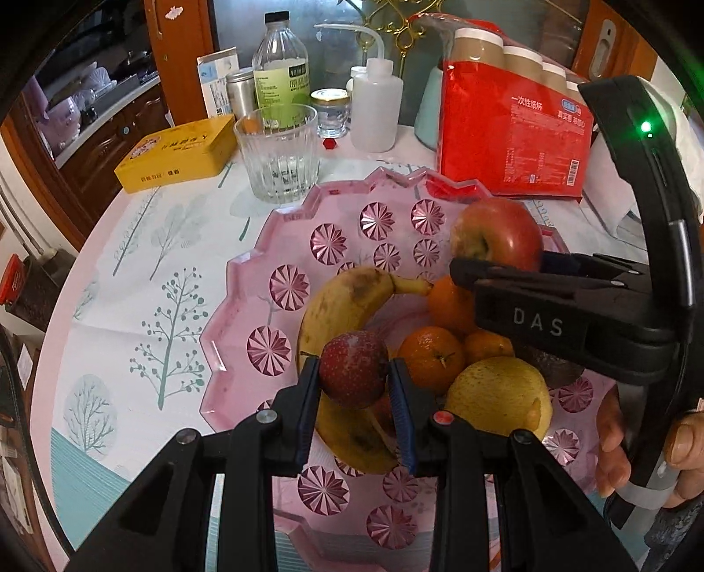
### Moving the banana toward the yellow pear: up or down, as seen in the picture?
down

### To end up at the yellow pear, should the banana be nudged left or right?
right

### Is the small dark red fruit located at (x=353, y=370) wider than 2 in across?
no

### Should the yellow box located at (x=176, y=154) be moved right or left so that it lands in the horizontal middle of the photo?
right

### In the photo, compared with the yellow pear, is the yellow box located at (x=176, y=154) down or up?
up

